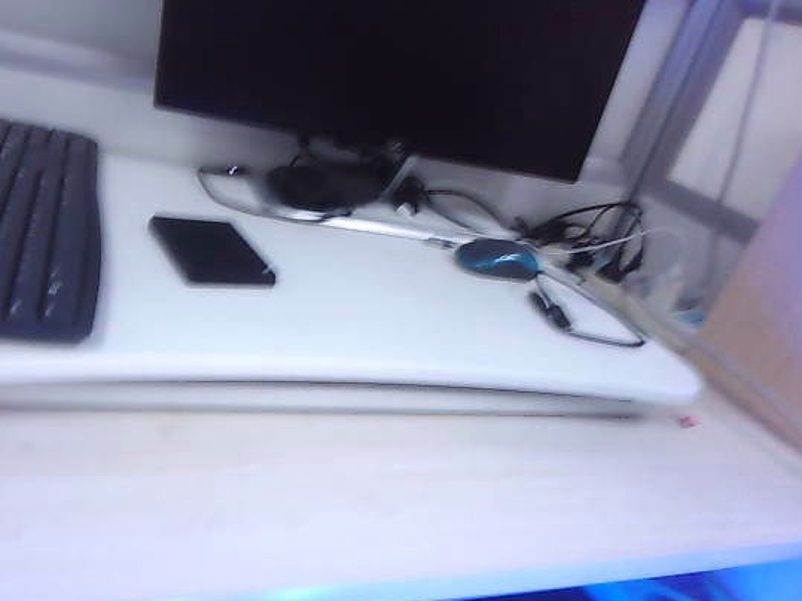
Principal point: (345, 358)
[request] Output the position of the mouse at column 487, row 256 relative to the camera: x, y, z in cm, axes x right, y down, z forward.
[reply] 15.6, -11.3, 74.6
